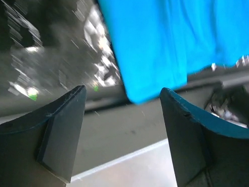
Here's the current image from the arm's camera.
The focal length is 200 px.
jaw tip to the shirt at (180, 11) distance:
11.8 centimetres
